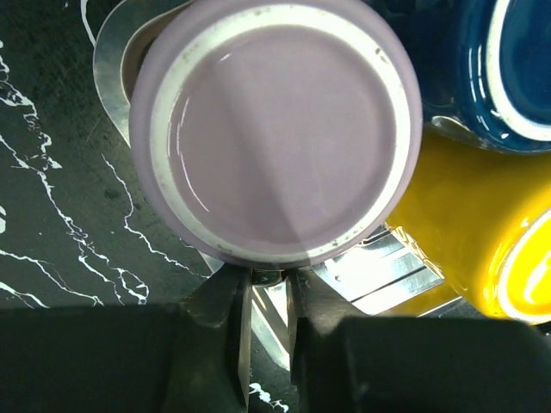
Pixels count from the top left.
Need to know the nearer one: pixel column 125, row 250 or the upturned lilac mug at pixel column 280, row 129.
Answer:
The upturned lilac mug at pixel column 280, row 129.
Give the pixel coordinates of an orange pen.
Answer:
There isn't an orange pen in this view.
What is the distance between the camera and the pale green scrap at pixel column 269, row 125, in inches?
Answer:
I'd need a view that shows the pale green scrap, and this one doesn't.
